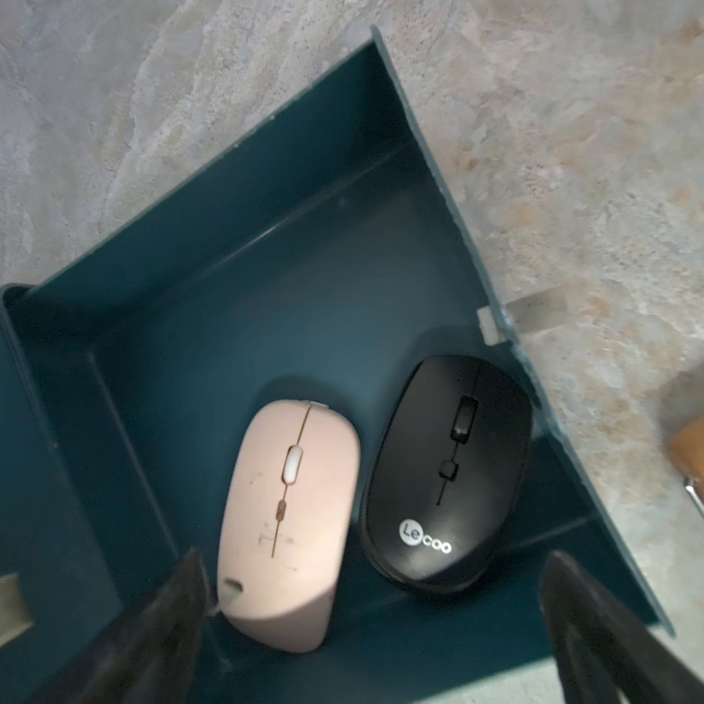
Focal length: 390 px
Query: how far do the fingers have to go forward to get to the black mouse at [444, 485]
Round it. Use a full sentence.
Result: The forward distance from the fingertips along the gripper's axis to the black mouse at [444, 485] is 6 centimetres.
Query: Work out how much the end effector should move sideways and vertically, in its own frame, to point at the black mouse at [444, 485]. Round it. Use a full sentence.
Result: The in-plane displacement from the gripper axis to the black mouse at [444, 485] amounts to 2 centimetres to the right and 3 centimetres down.
